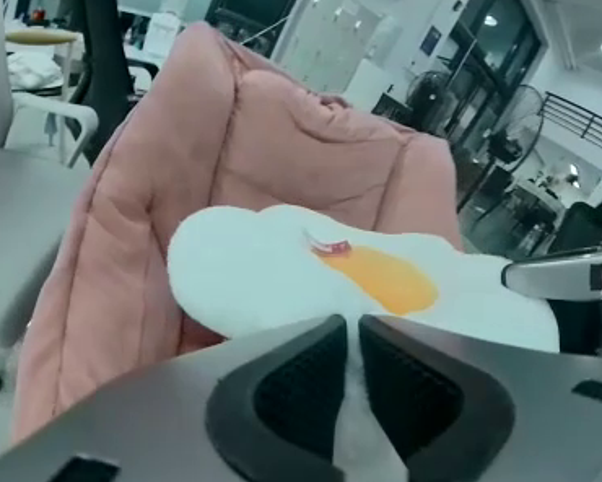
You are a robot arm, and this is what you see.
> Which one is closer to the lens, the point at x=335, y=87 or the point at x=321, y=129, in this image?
the point at x=321, y=129
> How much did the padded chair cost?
The photo doesn't show what the chair cost, so I can't tell.
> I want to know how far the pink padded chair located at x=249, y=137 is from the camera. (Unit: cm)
about 39.8 cm
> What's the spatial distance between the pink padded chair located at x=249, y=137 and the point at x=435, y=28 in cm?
about 429.7 cm
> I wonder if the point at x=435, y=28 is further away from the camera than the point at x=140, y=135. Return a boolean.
true
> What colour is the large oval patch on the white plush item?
Yellow-orange
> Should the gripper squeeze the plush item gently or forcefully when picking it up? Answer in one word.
Gently
